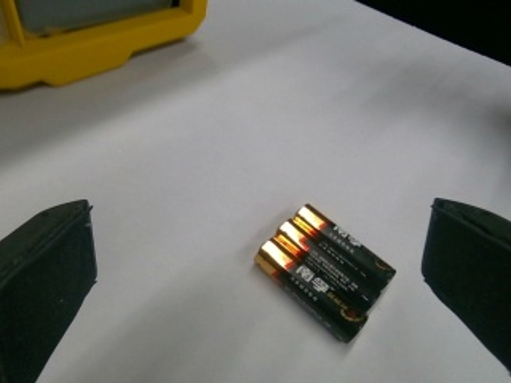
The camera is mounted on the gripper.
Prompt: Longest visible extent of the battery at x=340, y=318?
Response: In the real world, the longest dimension of the battery at x=340, y=318 is about 5 centimetres.

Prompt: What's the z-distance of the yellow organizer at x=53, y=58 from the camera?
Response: Along the camera's viewing axis, the yellow organizer at x=53, y=58 is 20 centimetres out.

